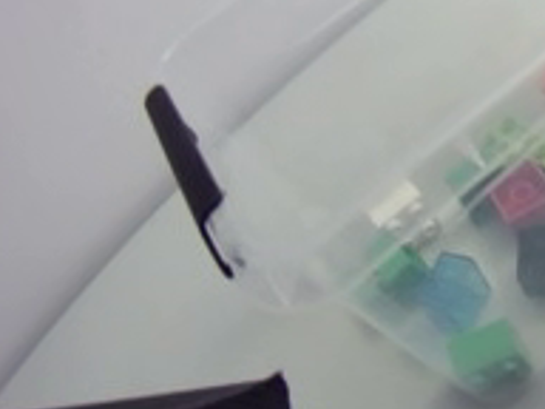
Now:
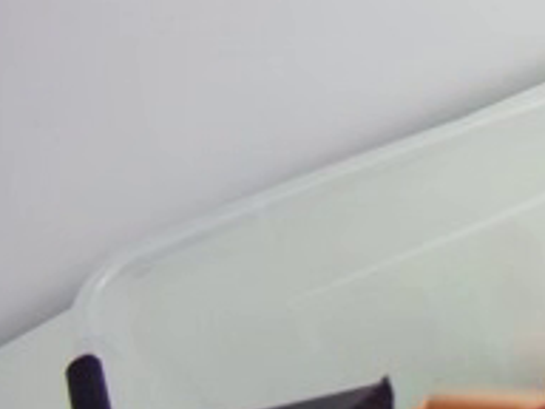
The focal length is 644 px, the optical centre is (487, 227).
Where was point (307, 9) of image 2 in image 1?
out of view
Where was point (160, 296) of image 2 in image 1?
[205, 61]
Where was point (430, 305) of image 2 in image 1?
[405, 32]
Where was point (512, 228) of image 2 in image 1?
out of view
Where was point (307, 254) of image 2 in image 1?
[298, 9]
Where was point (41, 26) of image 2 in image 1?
out of view
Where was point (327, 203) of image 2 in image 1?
out of view
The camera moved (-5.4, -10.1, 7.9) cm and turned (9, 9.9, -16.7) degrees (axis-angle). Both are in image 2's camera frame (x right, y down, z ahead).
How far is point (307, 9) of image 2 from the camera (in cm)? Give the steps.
Same point in image 1: out of view, so can't triangulate
Estimated depth: about 42.1 cm
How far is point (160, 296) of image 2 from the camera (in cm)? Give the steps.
Same point in image 1: (205, 61)
Lens distortion: too large to triangulate
Estimated depth: about 18.7 cm
